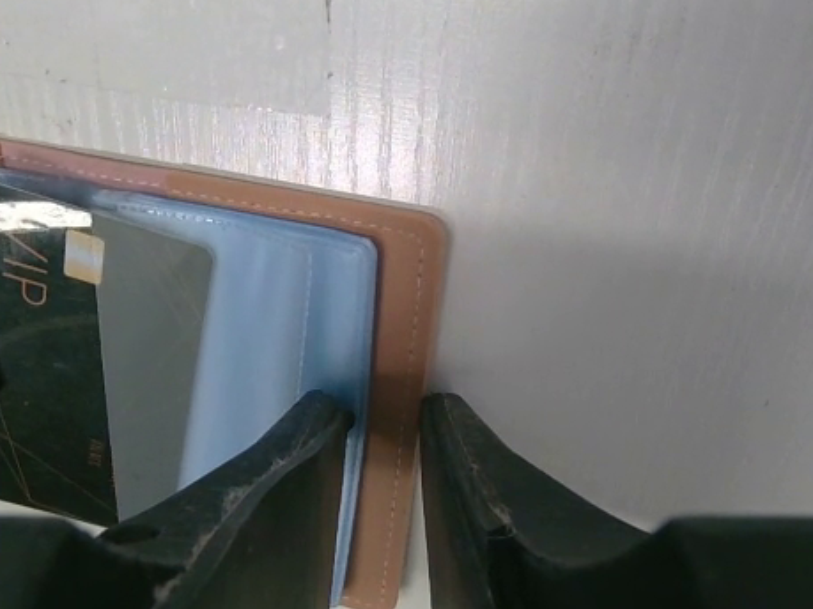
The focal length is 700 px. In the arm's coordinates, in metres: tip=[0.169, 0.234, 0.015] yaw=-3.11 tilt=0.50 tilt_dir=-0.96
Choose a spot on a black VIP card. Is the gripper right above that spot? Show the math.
Black VIP card: at (38, 445)
Where the gripper would land: (382, 406)
Error right in the picture ≈ -0.088 m
Error up in the picture ≈ -0.022 m
Picture right, in the arm's axes = (cos(yaw), sin(yaw)) = (cos(-3.11), sin(-3.11)) = (-1.000, -0.032)
Picture up, in the arm's axes = (-sin(yaw), cos(yaw)) = (0.032, -1.000)
Move = error right × picture right + error up × picture up = -0.088 × (-1.000, -0.032) + (-0.022) × (0.032, -1.000) = (0.087, 0.025) m
Goal = tip + move = (0.169, 0.234) + (0.087, 0.025) = (0.256, 0.259) m
Distance to move = √(0.087² + 0.025²) = 0.091 m
Lined up (within 0.02 m)? 0.091 ≥ 0.02, so no
